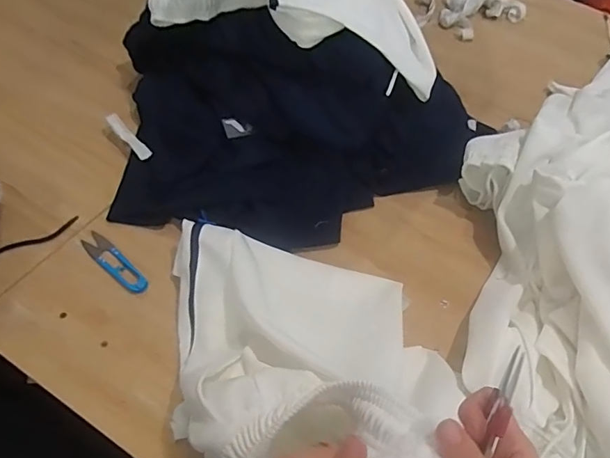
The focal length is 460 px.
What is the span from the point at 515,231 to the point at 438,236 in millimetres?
105

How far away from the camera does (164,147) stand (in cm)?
67.5

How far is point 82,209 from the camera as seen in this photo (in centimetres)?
67.7

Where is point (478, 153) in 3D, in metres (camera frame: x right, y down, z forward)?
(0.232, -0.098, 0.612)

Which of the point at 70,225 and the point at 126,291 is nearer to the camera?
the point at 126,291

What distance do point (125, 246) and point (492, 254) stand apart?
49.0cm

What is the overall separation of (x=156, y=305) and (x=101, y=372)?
9.4 centimetres

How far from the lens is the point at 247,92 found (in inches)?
26.03

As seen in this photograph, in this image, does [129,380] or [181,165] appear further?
[181,165]

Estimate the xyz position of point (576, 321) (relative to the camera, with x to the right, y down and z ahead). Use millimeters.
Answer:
(302, 103, 481)

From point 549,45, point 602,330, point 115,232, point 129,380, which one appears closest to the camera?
point 602,330

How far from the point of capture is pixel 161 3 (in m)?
0.668

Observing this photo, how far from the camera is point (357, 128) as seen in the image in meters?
0.646

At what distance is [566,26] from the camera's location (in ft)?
3.073

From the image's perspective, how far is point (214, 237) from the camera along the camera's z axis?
1.893ft

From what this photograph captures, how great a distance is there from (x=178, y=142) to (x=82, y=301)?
24.1 cm

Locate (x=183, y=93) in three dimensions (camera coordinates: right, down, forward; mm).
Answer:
(-161, -179, 671)

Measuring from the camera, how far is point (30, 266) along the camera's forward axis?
60.9 centimetres

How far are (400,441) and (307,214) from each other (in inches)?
15.52

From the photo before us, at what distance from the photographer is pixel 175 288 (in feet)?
1.915

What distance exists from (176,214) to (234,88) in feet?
0.613

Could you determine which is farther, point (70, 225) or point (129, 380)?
point (70, 225)

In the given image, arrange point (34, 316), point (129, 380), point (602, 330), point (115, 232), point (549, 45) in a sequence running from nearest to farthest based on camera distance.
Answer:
point (602, 330) → point (129, 380) → point (34, 316) → point (115, 232) → point (549, 45)
